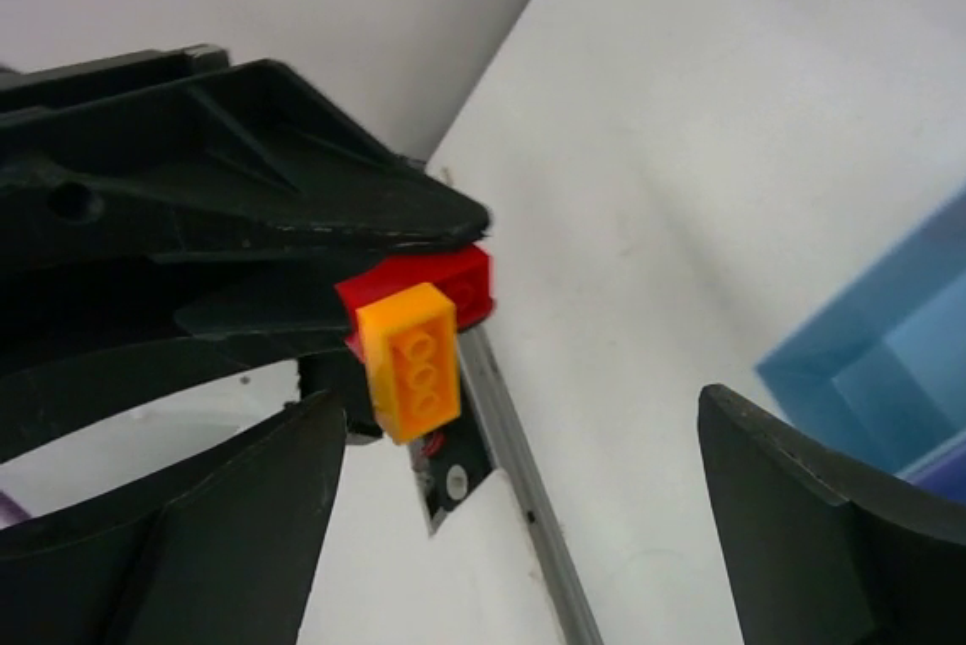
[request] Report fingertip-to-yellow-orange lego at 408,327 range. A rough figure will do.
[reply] Around 33 mm
